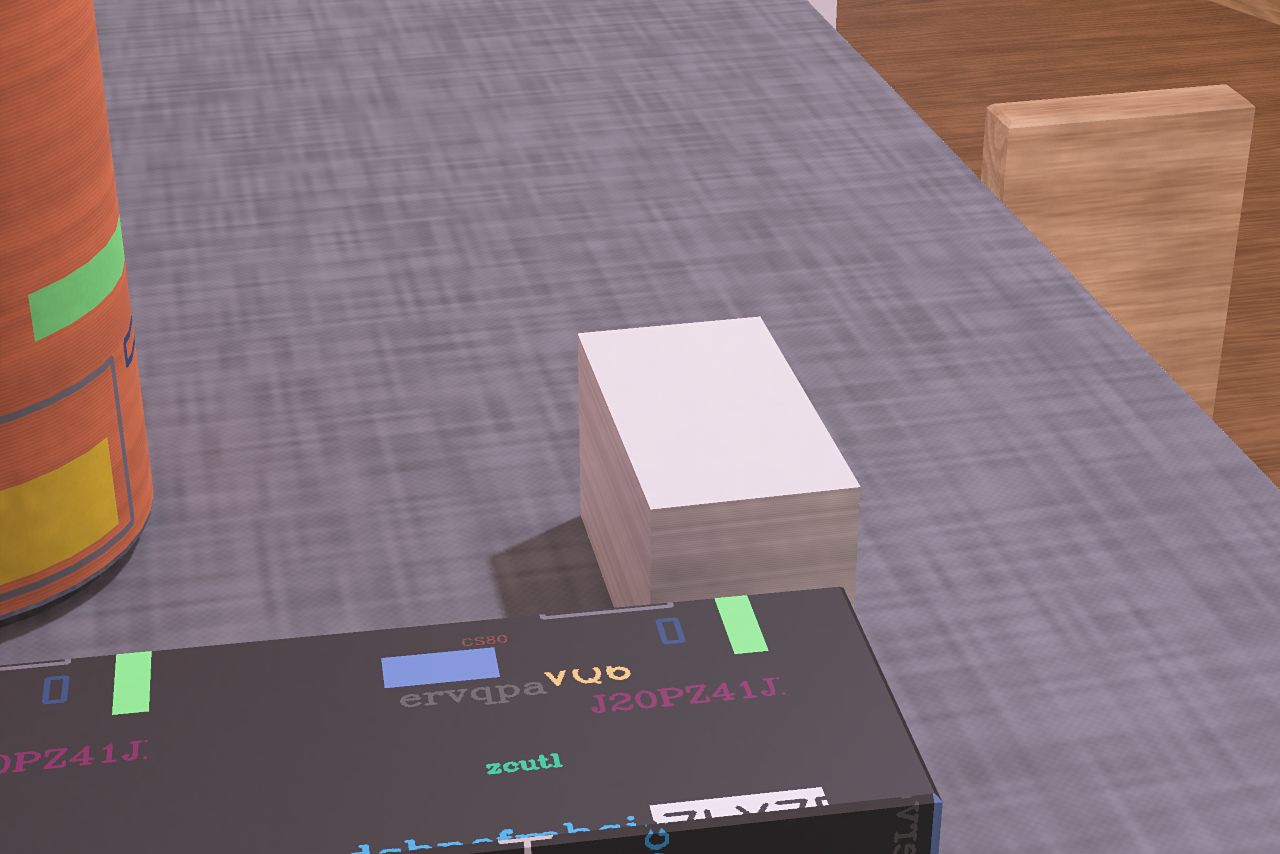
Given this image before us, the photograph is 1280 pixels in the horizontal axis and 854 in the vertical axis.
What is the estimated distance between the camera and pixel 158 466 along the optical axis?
407mm

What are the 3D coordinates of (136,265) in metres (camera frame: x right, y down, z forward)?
(-0.111, -0.035, 0.486)

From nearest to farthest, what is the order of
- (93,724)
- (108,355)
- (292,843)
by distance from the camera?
1. (292,843)
2. (93,724)
3. (108,355)

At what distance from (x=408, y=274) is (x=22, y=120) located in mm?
161

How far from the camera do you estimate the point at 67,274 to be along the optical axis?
34.3cm

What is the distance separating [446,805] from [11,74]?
0.133m

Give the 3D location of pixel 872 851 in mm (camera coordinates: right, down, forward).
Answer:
(28, 51, 264)

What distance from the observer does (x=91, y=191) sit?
346mm

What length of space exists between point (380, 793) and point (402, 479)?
145 mm

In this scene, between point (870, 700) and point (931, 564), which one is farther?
point (931, 564)

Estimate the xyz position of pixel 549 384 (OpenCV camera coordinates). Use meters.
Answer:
(-0.018, -0.008, 0.436)

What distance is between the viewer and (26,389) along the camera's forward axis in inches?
13.47

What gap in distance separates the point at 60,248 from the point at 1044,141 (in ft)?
4.752

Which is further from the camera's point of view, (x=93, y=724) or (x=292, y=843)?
(x=93, y=724)

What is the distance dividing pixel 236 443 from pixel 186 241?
3.85 inches

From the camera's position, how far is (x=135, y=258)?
48.9cm

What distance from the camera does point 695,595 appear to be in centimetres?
33.2

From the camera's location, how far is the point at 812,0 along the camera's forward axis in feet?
5.249

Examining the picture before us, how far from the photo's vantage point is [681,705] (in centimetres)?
27.8

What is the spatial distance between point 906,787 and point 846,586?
0.076m

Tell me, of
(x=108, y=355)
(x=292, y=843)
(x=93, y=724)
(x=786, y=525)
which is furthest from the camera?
(x=108, y=355)

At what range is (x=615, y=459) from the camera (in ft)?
1.145

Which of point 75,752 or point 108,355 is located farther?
point 108,355
